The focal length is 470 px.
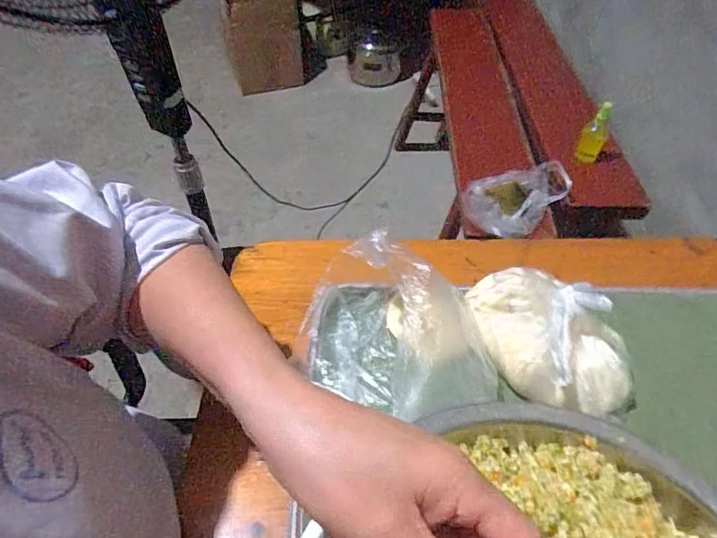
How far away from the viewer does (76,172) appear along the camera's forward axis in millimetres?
295

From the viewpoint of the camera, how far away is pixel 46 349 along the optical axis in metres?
0.251

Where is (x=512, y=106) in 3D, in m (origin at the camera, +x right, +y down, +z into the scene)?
(0.443, -0.469, 1.347)

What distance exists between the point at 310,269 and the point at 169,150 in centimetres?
54.9

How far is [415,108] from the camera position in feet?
6.255

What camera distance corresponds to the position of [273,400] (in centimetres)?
20.8

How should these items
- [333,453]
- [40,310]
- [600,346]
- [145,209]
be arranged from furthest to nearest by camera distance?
[600,346], [145,209], [40,310], [333,453]

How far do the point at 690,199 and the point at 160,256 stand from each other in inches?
46.05

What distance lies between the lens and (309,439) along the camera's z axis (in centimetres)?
19.7

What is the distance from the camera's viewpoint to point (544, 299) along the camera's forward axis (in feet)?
1.333

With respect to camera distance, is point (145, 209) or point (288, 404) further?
point (145, 209)

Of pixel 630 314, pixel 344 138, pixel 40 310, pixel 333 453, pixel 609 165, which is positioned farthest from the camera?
pixel 344 138

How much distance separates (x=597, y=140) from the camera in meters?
0.964

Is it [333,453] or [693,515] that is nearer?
[333,453]

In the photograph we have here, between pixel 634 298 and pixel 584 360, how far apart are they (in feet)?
0.400

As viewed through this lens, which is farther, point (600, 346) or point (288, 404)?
point (600, 346)

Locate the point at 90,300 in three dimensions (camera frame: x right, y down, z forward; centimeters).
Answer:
(-15.1, 1.7, 26.7)

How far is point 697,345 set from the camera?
1.422ft

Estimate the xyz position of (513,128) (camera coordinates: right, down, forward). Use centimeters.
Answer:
(48.3, -43.7, 145.3)

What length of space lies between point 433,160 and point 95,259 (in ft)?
5.532

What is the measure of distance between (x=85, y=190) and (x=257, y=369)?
6.71 inches

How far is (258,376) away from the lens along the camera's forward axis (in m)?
0.222

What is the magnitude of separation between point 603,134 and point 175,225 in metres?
0.923
